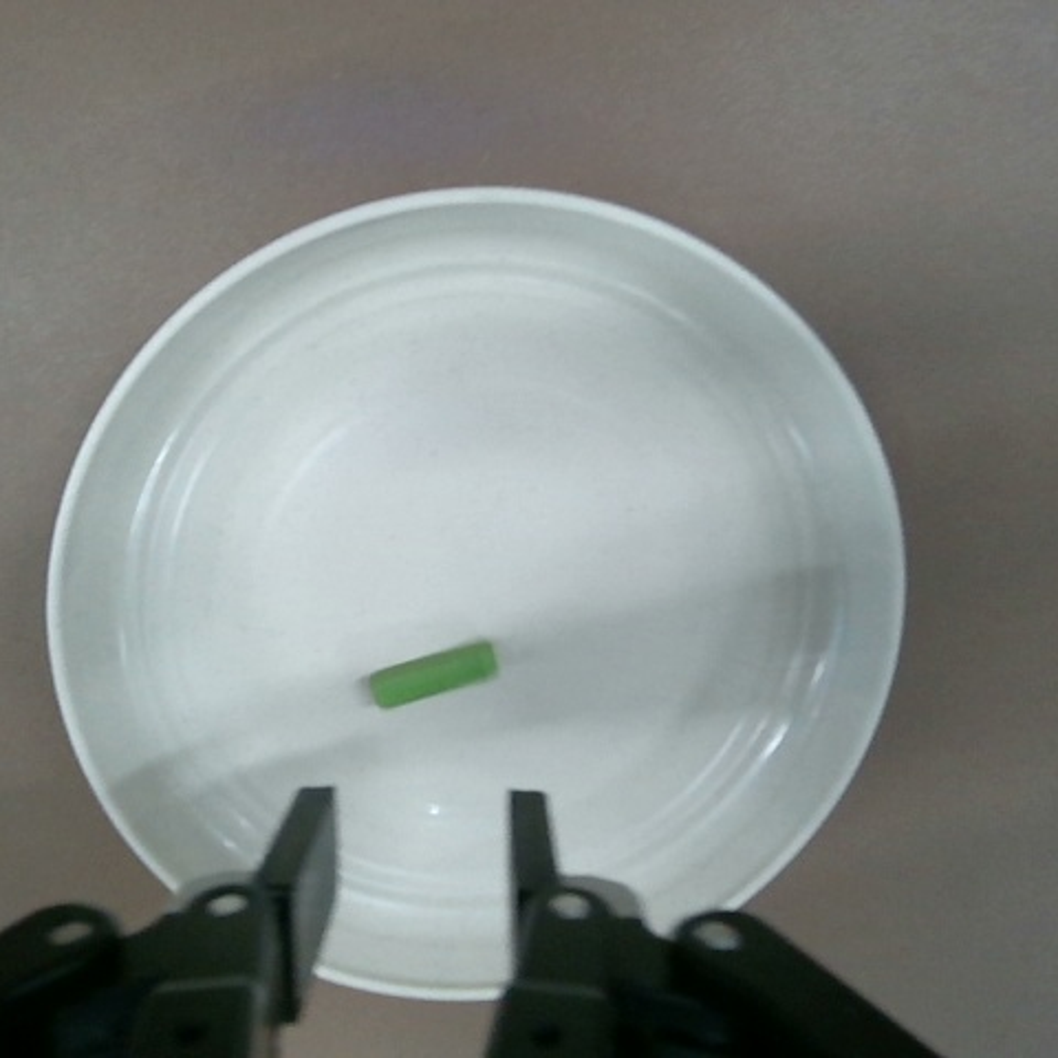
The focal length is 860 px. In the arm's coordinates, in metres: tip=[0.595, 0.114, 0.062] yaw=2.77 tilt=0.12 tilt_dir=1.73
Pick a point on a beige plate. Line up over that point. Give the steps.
Beige plate: pixel (807, 441)
Going straight down, the gripper lands at: (424, 711)
Offset right in the image ≈ 0.091 m
Offset up in the image ≈ 0.071 m
Image right, in the arm's axes = (cos(yaw), sin(yaw)) = (cos(2.77), sin(2.77)) = (-0.932, 0.363)
Image up, in the arm's axes = (-sin(yaw), cos(yaw)) = (-0.363, -0.932)
Move = offset right * image right + offset up * image up = 0.091 * (-0.932, 0.363) + 0.071 * (-0.363, -0.932) = (-0.111, -0.033) m
Target = tip + move = (0.595, 0.114) + (-0.111, -0.033) = (0.484, 0.081) m
Distance to move = sqrt((-0.111)^2 + (-0.033)^2) = 0.116 m
Lined up before moving (within 0.02 m)? 0.116 >= 0.02, so no
